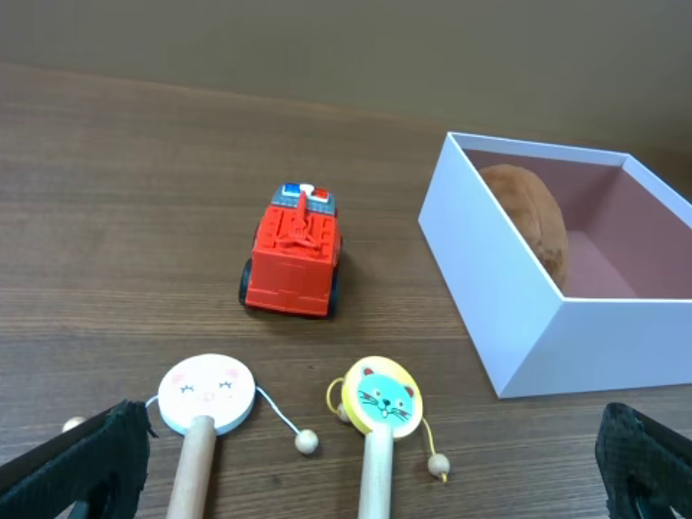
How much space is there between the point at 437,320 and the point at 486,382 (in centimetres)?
5.8

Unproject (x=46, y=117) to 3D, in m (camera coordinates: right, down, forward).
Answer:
(-0.284, -0.135, 0.461)

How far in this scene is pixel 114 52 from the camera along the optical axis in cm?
54.1

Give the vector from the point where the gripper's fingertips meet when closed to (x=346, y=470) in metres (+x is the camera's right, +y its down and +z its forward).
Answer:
(-0.005, 0.077, 0.151)

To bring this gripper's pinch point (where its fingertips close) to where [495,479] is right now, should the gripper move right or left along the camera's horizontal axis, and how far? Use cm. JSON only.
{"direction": "right", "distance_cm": 7.8}

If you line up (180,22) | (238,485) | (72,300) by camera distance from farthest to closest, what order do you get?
(180,22)
(72,300)
(238,485)

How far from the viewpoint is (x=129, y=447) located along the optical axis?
0.091 metres

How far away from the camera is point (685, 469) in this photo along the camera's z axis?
0.065 meters

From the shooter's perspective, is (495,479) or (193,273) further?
(193,273)

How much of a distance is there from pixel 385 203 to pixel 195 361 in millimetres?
243

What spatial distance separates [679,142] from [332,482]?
787mm

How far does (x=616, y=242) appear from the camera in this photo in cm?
43.3

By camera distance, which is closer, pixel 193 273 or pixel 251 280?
pixel 251 280

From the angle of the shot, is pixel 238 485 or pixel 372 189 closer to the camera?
pixel 238 485

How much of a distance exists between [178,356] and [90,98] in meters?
0.362

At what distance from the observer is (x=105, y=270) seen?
32.6 centimetres

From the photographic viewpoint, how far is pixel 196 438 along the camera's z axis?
23.1 centimetres

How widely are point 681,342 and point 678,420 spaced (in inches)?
2.45

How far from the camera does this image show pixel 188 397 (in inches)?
9.92

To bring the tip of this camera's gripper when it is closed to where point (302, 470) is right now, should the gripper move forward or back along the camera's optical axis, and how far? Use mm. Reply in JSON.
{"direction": "forward", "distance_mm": 146}

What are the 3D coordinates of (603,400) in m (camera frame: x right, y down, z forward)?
(0.178, 0.097, 0.311)

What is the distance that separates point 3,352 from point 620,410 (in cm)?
30.1

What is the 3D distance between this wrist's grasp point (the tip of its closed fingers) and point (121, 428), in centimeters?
4.7

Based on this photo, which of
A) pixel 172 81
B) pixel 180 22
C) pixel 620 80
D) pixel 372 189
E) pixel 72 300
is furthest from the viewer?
pixel 620 80

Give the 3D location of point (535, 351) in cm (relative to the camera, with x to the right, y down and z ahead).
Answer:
(11.0, 5.3, 26.4)

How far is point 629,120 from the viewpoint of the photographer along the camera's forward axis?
680 mm

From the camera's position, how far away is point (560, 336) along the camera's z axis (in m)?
0.257
